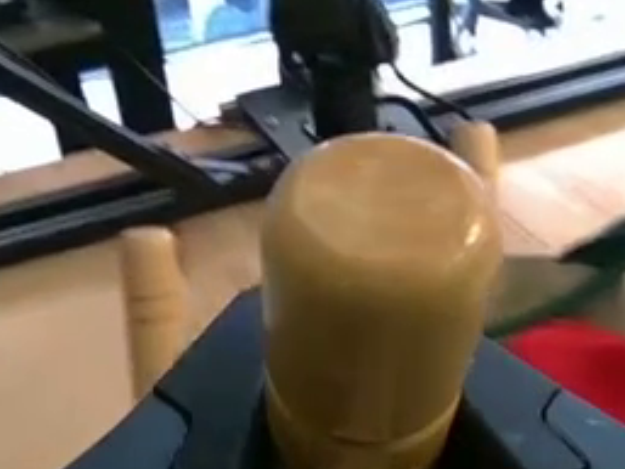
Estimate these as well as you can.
Between the point at (205, 455) and the point at (220, 35), the more distant from the lens is the point at (220, 35).
Between the point at (154, 52) and the point at (346, 428), the nearer to the camera turns out to be the point at (346, 428).
Seen from the camera, the point at (424, 193) lies at a depth of 64 millimetres.
Measured from the camera, the point at (86, 249) is 601 millimetres away.
The camera is separated from the point at (582, 173) by 616 millimetres.
The direct distance between the point at (220, 35) and the point at (154, 52) works out to 2368 millimetres.
